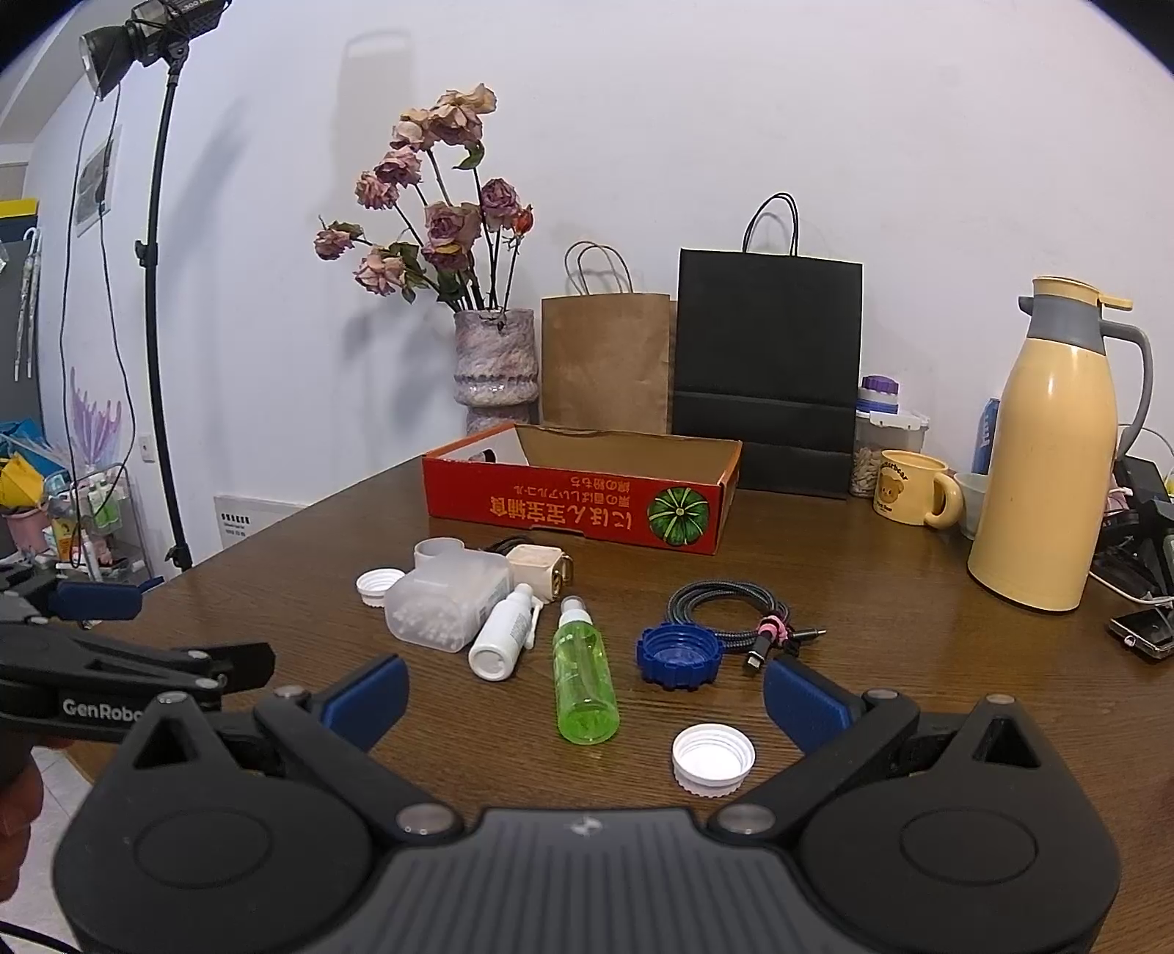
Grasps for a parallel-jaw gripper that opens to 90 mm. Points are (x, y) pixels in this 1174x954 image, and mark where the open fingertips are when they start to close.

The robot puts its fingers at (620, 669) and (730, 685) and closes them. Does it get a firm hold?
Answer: Yes

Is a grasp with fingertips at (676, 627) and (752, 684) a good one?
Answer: No

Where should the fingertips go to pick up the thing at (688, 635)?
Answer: [[620, 659], [736, 670]]

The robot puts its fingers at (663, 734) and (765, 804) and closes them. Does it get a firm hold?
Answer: Yes

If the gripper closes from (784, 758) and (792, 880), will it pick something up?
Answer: No

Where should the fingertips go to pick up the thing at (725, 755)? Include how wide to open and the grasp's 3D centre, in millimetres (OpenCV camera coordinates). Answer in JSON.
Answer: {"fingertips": [[651, 759], [769, 777]], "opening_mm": 63, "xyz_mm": [62, 123, 257]}

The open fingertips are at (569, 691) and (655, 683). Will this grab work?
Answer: No

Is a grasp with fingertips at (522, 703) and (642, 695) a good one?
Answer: Yes

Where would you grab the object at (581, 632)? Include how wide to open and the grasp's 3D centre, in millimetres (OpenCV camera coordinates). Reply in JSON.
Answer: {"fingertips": [[537, 681], [623, 677]], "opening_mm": 53, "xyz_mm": [-6, 92, 326]}

